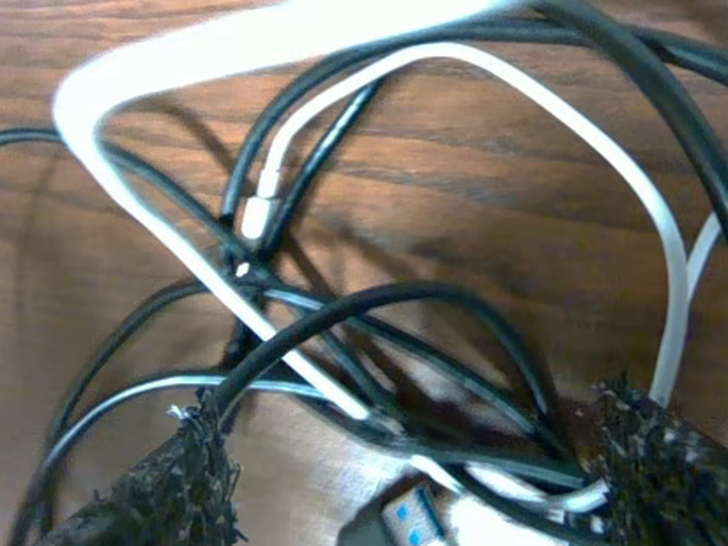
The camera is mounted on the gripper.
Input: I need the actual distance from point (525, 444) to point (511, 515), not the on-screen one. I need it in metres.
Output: Measured in 3D, the distance from point (525, 444) to point (511, 515) is 0.016m.
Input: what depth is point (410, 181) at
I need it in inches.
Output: Point (410, 181) appears at a camera distance of 5.9in.
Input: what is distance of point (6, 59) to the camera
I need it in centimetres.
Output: The depth of point (6, 59) is 22.4cm.
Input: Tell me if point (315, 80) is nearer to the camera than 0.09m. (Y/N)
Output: N
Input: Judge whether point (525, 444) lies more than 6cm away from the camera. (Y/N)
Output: Y
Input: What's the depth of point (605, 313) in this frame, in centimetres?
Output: Point (605, 313) appears at a camera distance of 12.8cm.
